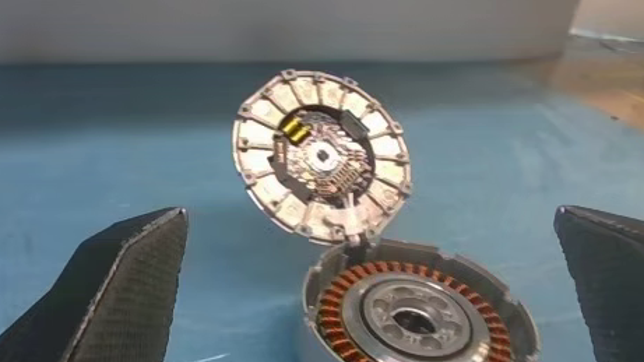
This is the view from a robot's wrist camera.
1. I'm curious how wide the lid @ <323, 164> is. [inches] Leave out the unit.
3.6
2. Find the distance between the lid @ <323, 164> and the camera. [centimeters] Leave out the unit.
27.3
